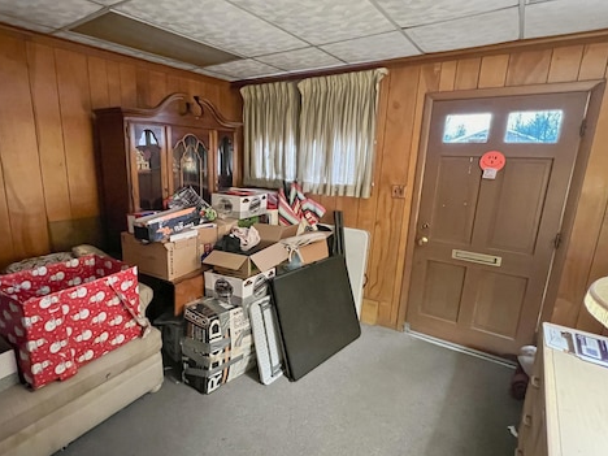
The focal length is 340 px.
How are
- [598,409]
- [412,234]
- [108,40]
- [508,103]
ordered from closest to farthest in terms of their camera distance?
1. [598,409]
2. [108,40]
3. [508,103]
4. [412,234]

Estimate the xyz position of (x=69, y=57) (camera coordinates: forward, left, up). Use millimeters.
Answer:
(2070, 1568, 1135)

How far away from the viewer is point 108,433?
173 centimetres

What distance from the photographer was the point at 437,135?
105 inches

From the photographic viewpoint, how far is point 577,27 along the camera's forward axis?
2.03 metres

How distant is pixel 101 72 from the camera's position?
2260 mm

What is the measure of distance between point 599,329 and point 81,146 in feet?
12.2

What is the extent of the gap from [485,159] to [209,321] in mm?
2203

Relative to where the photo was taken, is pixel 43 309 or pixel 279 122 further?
pixel 279 122

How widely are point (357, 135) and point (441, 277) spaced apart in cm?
134

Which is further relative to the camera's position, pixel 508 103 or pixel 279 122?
pixel 279 122

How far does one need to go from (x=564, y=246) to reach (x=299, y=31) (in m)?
2.18

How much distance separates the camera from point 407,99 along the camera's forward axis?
106 inches

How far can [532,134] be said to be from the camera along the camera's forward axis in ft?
7.96

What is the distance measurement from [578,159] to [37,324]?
3.19 m

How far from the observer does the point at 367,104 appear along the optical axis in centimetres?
278

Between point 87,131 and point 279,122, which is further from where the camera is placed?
point 279,122

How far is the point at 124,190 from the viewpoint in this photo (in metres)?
2.22

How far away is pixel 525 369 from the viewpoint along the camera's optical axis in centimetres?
231

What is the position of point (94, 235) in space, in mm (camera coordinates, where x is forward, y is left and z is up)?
(2373, 1596, -59)

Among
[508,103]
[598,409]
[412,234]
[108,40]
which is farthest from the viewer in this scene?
[412,234]

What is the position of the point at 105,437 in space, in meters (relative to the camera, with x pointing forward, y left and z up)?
(1.70, 1.08, -1.13)

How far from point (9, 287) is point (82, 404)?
71 cm
